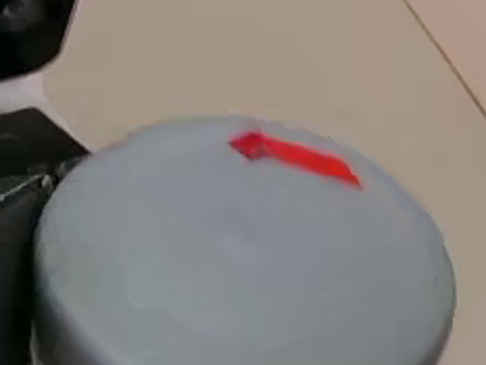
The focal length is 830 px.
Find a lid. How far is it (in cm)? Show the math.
Location: (243, 247)
Opposite edges: (40, 290), (453, 290)
Apparent size = 453 − 40 = 413 px
True size ≈ 4.6 cm
Depth = focal length × true size ÷ apparent size = 830 × 4.6 ÷ 413 = 9.2 cm
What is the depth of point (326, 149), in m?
0.11
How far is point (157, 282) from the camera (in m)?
0.08
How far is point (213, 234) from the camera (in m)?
0.09
